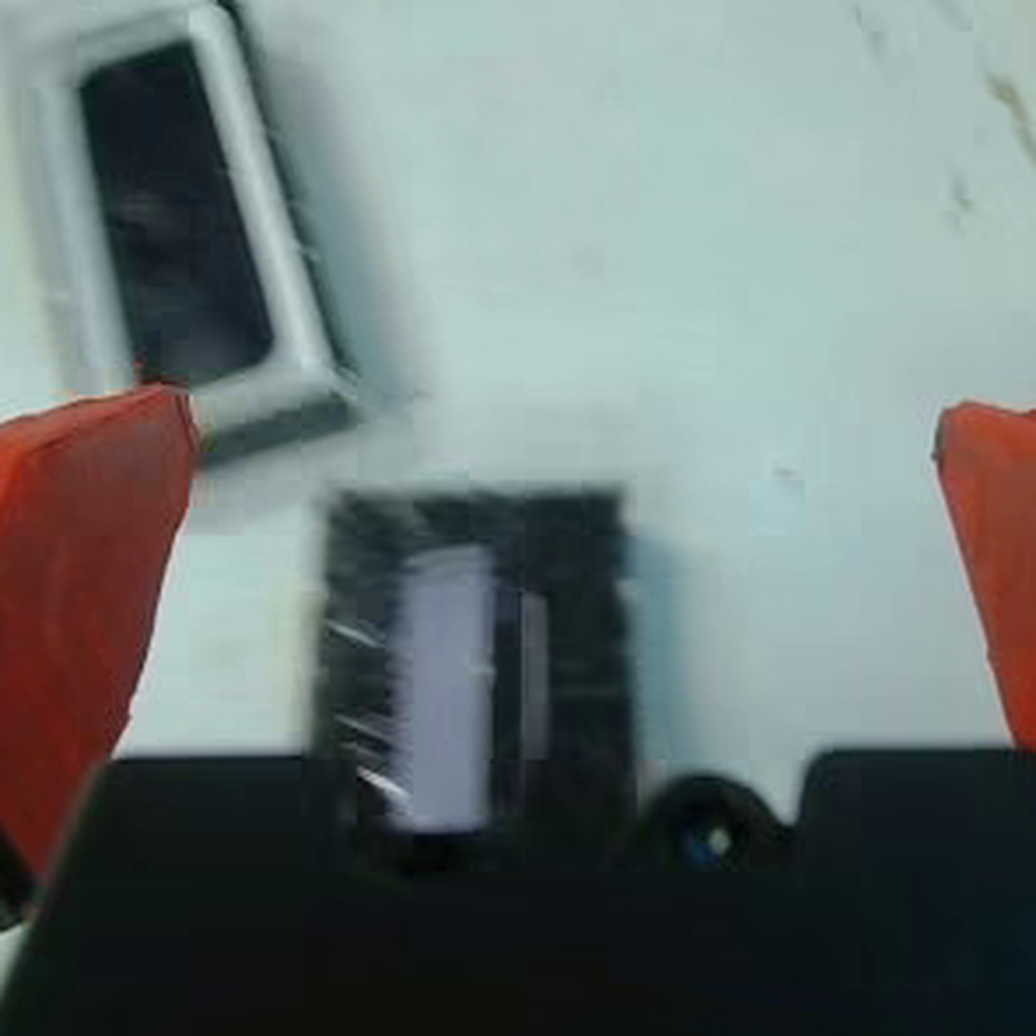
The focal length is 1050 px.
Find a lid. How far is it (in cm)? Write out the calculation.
Position in the image: (474, 677)
Opposite edges: (313, 673), (631, 673)
Span in the image = 631 - 313 = 318 px
Real span ≈ 5.1 cm
Depth = focal length * real span / span in the image = 1050 * 5.1 / 318 = 16.8 cm
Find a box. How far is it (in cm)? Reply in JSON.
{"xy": [187, 253], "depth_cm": 19.8}
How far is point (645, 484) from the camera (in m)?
0.207
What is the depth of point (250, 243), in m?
0.199
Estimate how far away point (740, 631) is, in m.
0.198
